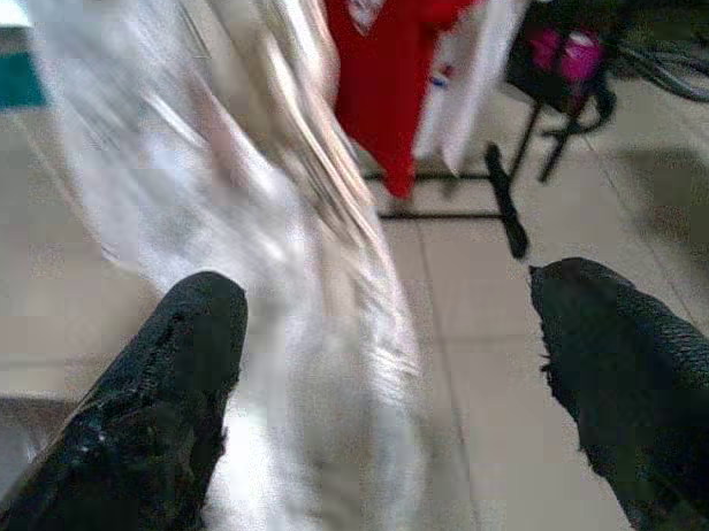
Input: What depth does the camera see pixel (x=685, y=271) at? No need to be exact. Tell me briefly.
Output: Around 985 millimeters.
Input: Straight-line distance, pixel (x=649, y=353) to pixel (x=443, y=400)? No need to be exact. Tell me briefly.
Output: Looks like 843 millimeters.
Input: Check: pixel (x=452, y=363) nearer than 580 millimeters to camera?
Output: No.
